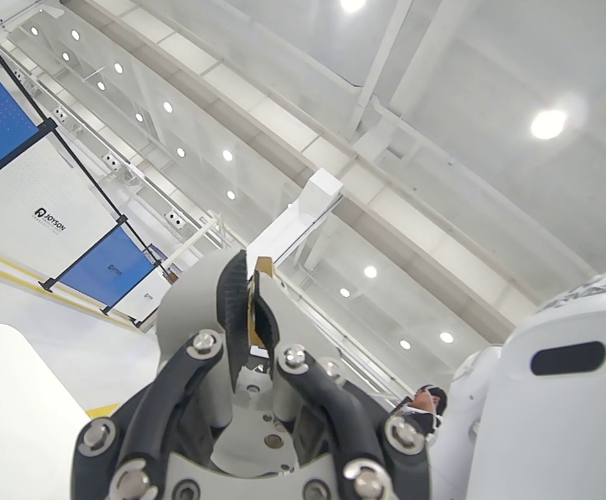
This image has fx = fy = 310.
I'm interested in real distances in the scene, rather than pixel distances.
What is the distance between the point at x=245, y=303 and the point at x=389, y=200, measured point to point? Answer in a sentence.
A string stretched from the point at x=245, y=303 to the point at x=389, y=200 would measure 5.91 meters.
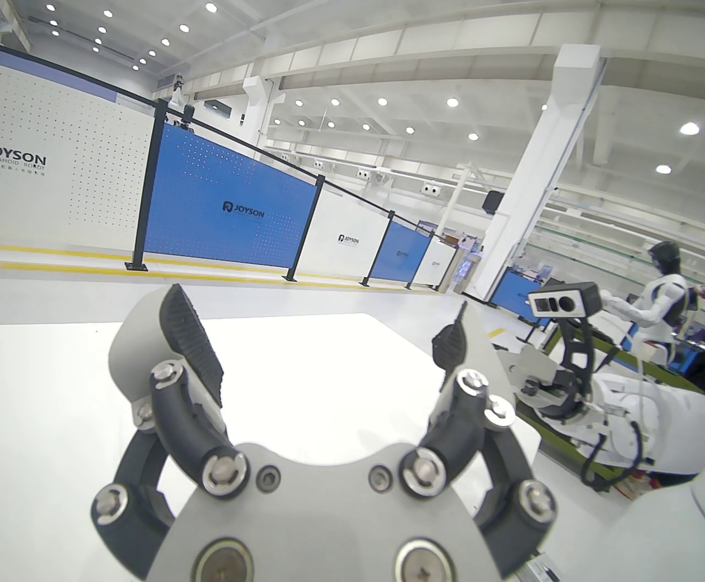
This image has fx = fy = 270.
What is the distance between the point at x=175, y=181 and the point at x=560, y=516, measured point to point? Answer in a sentence.
A string stretched from the point at x=175, y=181 to the point at x=560, y=516 would measure 3.12 meters.
